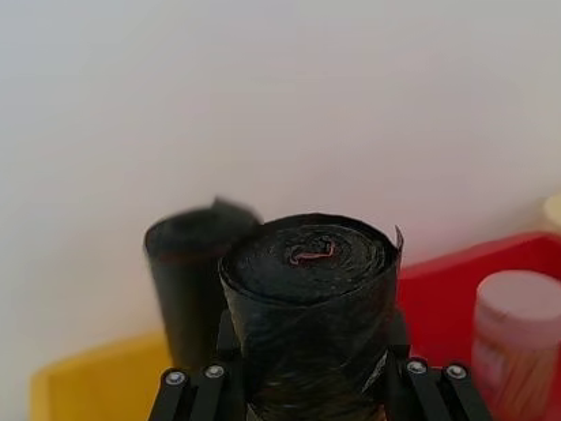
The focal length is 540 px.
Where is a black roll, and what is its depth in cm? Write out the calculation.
Pixel: (311, 281)
Opposite edges: (236, 331), (387, 326)
Apparent size = sqrt((387 - 236)^2 + (331 - 326)^2) = 151 px
True size: about 4.2 cm
Distance from the camera = focal length * true size / apparent size = 540 * 4.2 / 151 = 15.0 cm
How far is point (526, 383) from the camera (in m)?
0.308
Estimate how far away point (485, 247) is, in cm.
39.0
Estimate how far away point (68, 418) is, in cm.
29.9
